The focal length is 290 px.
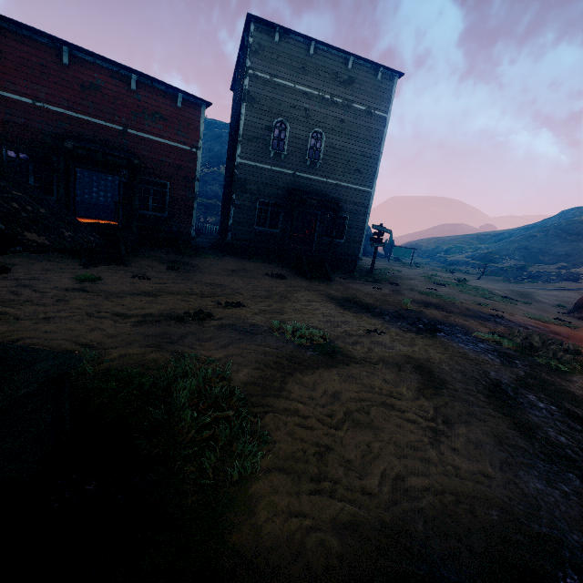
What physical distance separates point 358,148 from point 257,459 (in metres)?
17.0

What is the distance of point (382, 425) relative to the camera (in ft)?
11.6

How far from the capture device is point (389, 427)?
350 centimetres

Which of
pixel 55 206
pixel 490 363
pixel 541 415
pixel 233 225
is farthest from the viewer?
pixel 233 225

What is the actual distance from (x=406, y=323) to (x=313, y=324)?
319 cm

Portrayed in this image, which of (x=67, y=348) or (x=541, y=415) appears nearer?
(x=67, y=348)

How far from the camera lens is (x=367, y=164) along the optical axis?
16.6m

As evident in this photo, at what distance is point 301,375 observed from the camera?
4.30 meters

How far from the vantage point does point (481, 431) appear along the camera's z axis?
12.3 ft

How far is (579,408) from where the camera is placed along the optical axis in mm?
4820

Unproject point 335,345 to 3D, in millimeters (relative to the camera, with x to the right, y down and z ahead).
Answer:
(848, 1040, 5594)

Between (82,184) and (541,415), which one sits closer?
(541,415)

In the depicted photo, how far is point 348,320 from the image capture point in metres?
7.62

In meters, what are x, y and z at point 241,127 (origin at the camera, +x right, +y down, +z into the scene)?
(-2.43, -8.06, 14.28)

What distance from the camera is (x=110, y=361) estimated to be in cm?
391

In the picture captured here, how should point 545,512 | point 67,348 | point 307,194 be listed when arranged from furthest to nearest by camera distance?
point 307,194, point 67,348, point 545,512

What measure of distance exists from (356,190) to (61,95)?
13640 mm

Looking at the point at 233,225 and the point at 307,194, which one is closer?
the point at 307,194

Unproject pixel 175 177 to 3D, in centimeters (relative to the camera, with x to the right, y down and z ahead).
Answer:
(-533, -524, 1337)

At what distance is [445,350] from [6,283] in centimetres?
958

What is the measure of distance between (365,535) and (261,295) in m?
7.04

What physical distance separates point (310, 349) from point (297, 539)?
3276 millimetres

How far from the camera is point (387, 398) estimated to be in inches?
160
